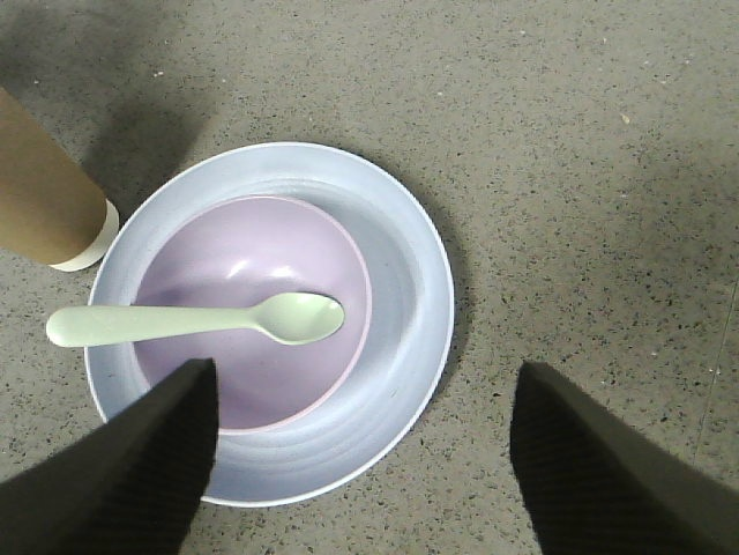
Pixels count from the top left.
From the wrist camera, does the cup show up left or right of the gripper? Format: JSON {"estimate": "left"}
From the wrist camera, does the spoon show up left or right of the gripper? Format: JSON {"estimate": "left"}
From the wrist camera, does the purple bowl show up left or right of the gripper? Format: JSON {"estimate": "left"}
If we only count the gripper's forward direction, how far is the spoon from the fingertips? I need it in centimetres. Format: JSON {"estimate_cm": 20.3}
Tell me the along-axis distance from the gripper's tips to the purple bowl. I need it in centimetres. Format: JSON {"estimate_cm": 23.5}
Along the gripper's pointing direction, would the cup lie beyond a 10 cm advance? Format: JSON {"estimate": true}
